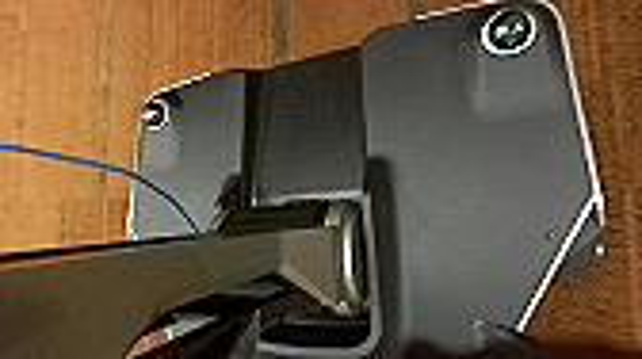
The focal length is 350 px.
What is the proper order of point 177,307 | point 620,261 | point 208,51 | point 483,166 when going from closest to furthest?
point 177,307 < point 483,166 < point 620,261 < point 208,51

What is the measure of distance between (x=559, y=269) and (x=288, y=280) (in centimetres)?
27.5

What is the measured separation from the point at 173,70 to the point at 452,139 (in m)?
0.813

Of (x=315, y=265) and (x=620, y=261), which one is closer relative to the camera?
(x=315, y=265)

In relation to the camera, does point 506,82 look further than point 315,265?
Yes

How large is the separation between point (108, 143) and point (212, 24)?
0.466 metres

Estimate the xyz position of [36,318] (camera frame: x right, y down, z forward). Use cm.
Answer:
(-10.3, 5.1, 12.5)

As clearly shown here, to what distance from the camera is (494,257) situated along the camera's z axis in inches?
14.21

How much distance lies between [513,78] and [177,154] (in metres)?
0.487

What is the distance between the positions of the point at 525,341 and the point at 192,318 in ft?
0.824

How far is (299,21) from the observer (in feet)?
2.652

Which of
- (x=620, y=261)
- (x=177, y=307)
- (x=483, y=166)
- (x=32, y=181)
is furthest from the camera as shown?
(x=32, y=181)

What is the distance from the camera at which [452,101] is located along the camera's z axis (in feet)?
1.331

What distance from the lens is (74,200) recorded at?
105.1cm

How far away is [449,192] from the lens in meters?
0.388

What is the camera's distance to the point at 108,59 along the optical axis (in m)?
1.048

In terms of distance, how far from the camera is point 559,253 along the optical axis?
0.340 meters

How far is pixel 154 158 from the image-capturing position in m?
0.581

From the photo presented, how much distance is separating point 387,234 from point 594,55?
1.691 feet

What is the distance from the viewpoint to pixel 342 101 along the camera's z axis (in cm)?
49.6

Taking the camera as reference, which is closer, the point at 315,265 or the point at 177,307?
the point at 177,307

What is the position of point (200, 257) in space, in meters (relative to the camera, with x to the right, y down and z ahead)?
(-0.066, 0.043, 0.191)

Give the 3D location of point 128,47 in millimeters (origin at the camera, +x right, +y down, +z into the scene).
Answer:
(-567, -391, 1019)
